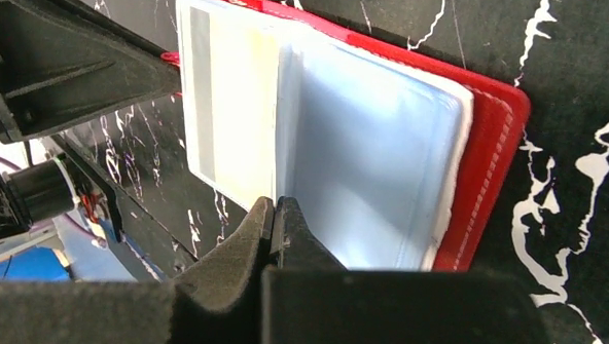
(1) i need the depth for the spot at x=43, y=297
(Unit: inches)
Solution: Around 1.3 inches
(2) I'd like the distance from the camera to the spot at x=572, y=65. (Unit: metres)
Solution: Around 0.103 metres
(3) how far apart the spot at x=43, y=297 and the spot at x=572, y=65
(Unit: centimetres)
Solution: Around 11.3 centimetres
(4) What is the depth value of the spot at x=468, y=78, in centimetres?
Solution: Around 12.1 centimetres
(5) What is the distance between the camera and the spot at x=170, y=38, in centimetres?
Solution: Around 23.3 centimetres
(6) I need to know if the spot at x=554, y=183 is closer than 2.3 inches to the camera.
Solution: No
